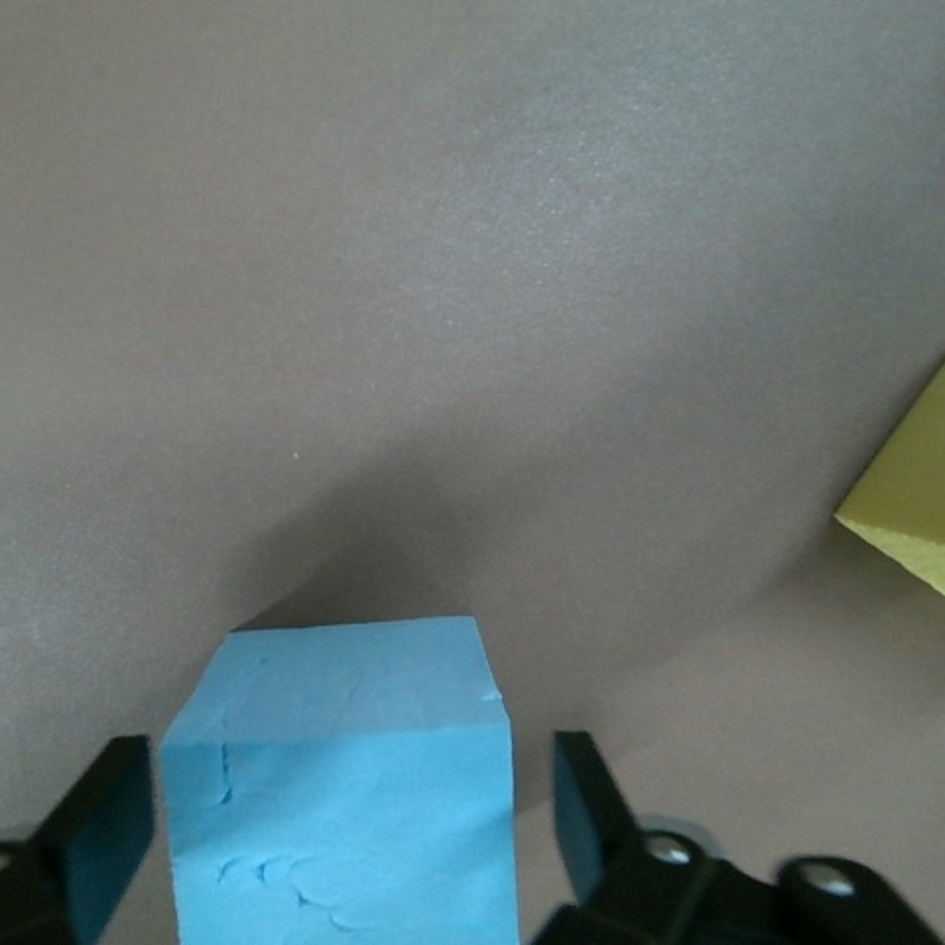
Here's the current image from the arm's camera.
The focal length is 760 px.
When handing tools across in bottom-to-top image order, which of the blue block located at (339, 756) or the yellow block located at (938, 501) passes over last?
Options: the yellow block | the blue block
the yellow block
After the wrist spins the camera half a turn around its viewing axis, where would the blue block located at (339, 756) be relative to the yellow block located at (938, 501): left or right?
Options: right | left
right
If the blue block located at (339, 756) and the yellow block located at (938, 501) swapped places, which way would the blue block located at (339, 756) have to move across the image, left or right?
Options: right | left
right
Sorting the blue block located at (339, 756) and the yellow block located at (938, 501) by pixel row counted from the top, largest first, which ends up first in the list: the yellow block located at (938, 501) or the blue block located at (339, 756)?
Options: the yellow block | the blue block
the blue block
